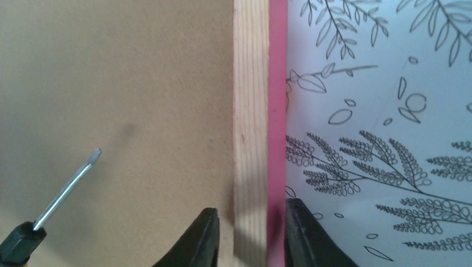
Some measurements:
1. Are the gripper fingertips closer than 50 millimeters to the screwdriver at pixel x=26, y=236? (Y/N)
N
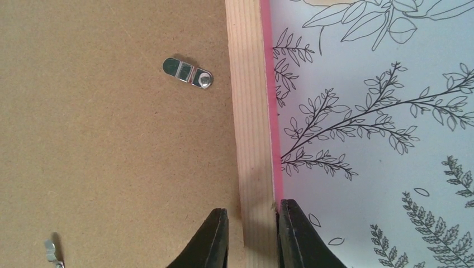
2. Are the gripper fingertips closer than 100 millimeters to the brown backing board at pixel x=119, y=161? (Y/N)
Y
